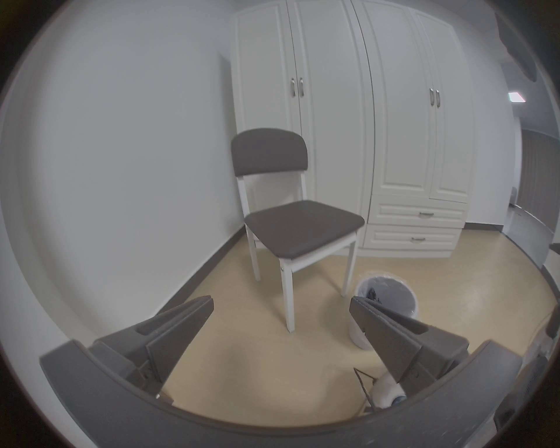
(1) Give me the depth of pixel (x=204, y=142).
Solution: about 84.1 cm
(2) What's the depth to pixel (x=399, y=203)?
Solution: about 75.5 cm
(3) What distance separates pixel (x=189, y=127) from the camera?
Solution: about 70.3 cm
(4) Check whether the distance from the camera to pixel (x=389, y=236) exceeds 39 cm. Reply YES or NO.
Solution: YES
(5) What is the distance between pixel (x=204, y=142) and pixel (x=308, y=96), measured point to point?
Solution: about 68.4 cm
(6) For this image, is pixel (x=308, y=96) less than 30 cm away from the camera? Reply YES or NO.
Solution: NO
